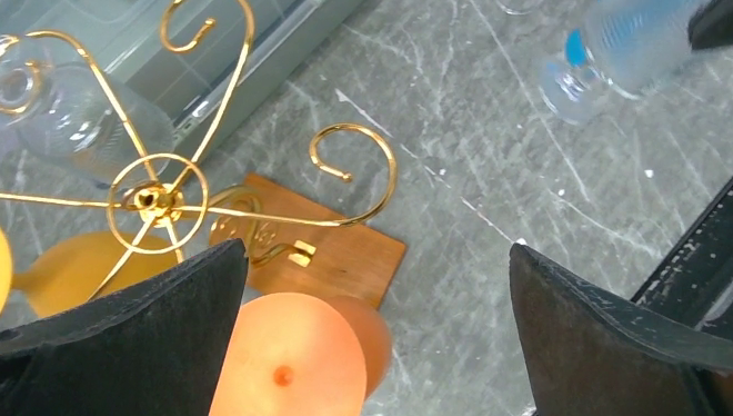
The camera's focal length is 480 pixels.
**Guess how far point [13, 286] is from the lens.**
29.7 centimeters.

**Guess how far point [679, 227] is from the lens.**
52.8 centimeters.

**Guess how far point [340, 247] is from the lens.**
55.6 centimeters.

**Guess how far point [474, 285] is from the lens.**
54.6 centimeters.

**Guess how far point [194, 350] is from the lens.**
11.6 centimeters.

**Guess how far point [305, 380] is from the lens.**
21.9 centimeters.

